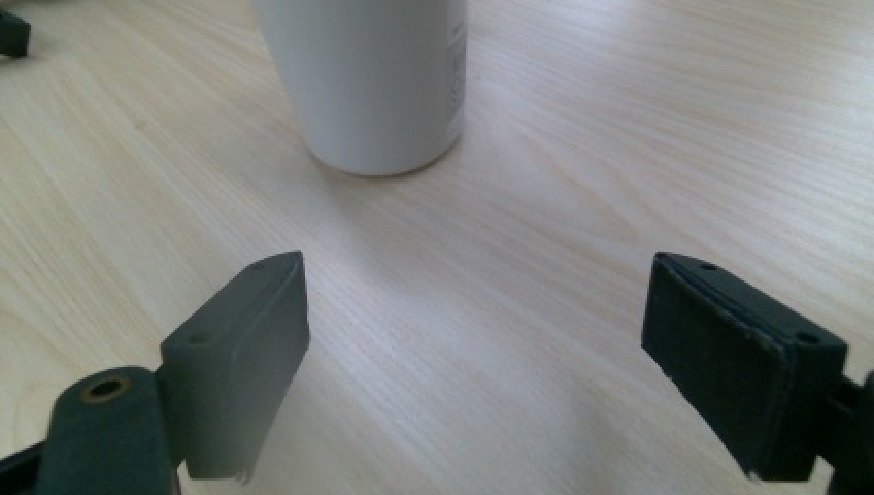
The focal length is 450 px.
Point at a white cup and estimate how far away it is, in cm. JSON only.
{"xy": [367, 54], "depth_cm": 13.4}
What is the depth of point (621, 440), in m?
0.120
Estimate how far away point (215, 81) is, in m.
0.232
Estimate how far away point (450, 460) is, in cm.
11.9
